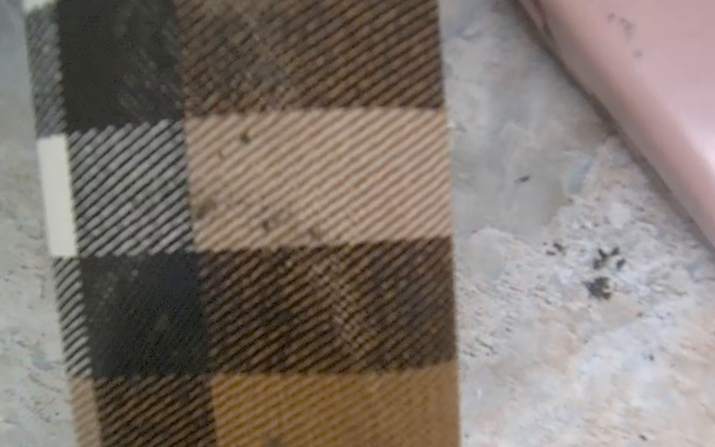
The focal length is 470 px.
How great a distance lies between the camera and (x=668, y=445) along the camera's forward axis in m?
0.116

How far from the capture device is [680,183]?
4.09 inches

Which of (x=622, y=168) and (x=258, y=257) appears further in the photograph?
(x=622, y=168)

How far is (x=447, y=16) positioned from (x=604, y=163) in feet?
0.145

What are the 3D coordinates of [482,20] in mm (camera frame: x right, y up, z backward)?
(24, 38, -101)

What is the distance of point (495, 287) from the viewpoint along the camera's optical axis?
0.348 ft

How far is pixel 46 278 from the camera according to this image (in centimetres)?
9.0

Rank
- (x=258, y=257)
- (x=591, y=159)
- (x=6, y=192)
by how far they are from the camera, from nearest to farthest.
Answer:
(x=258, y=257), (x=6, y=192), (x=591, y=159)

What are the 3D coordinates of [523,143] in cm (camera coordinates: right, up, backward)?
(3.4, 1.5, -10.5)

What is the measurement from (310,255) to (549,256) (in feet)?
0.206

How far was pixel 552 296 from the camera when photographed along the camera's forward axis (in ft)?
0.355

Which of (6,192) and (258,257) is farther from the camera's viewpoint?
(6,192)

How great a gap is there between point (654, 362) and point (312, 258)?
90 millimetres

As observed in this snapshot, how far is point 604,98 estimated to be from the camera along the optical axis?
3.99 inches

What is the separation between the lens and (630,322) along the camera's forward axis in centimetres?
11.2

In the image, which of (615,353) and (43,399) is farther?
(615,353)

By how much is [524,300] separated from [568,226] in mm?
17

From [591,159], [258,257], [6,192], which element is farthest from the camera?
[591,159]

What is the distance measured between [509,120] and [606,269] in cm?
3.8

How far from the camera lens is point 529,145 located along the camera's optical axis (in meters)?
0.105

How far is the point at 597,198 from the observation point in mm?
108

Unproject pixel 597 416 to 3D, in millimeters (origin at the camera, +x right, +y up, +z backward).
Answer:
(53, -41, -112)
